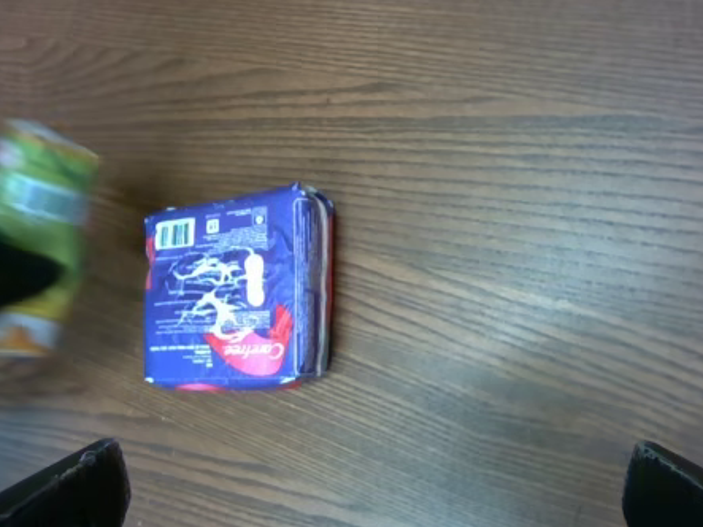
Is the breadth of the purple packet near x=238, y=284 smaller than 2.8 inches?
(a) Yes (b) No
b
